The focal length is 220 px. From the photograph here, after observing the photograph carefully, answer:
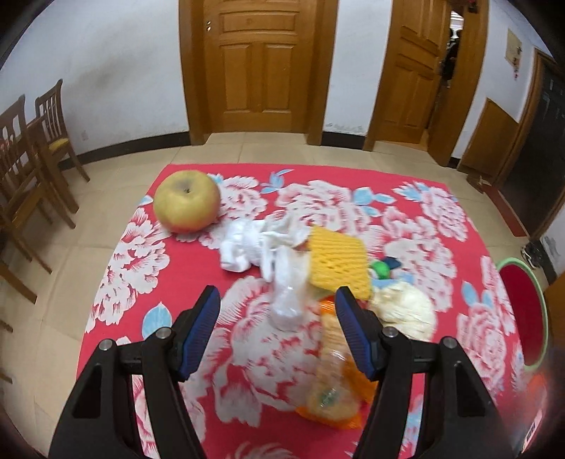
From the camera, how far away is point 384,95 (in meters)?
1.193

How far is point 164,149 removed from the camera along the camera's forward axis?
4.816 ft

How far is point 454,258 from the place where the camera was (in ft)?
0.740

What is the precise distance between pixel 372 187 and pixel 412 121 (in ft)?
6.659

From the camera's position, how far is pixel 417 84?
1313 mm

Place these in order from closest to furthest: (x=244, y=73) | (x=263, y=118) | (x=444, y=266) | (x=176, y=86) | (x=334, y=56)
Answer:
1. (x=444, y=266)
2. (x=334, y=56)
3. (x=176, y=86)
4. (x=244, y=73)
5. (x=263, y=118)

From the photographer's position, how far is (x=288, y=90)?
1.374m

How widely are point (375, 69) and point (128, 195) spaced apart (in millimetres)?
1821

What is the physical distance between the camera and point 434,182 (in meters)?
0.348

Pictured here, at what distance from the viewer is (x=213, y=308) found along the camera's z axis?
0.338ft

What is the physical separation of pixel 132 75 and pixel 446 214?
1853mm

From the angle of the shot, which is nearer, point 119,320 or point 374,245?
point 119,320

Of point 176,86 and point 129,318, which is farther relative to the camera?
point 176,86

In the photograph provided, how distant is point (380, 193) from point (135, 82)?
5.652ft

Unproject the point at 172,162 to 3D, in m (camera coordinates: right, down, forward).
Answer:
(-0.766, -0.505, 1.343)

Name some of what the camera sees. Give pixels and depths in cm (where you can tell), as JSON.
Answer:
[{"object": "crumpled clear plastic wrapper", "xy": [287, 300]}, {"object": "whole apple", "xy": [186, 201], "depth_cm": 19.3}, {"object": "cream paper ball", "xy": [406, 310], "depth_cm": 13.5}, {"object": "yellow foam net", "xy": [337, 262]}, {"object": "worktop", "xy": [441, 232], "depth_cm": 25.7}, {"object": "orange snack bag", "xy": [335, 381], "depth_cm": 12.3}]

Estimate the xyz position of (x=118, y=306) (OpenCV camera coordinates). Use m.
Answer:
(-0.165, 0.074, 0.166)

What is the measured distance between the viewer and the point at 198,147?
1.464 metres
